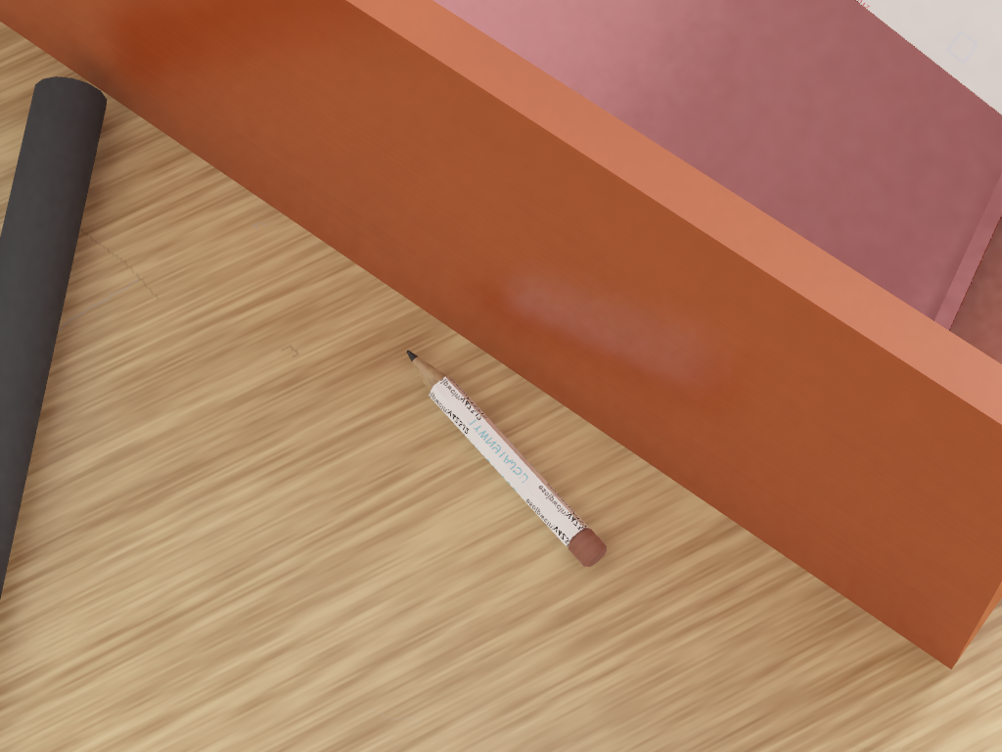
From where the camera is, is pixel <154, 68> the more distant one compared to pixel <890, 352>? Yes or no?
Yes
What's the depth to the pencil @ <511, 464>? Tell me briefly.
Looks like 0.757 metres.
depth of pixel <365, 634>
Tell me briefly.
Around 0.744 metres.
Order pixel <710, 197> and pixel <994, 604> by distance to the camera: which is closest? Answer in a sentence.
Pixel <710, 197> is the nearer one.
